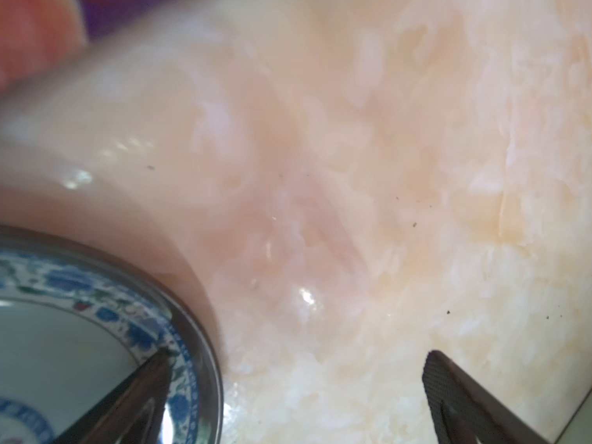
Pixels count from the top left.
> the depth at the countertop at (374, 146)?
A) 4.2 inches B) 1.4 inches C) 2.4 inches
A
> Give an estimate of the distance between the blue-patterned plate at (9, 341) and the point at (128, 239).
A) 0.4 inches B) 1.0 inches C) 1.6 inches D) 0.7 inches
C
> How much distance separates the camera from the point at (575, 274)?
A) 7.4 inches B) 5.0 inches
A
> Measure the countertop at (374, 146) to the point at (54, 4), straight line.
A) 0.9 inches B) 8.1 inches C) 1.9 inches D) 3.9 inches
D
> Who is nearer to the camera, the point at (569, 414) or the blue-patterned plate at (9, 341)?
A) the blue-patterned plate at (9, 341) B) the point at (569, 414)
A
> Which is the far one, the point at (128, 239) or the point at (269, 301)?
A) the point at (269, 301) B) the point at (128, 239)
A
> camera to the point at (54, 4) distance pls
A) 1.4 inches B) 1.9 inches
B
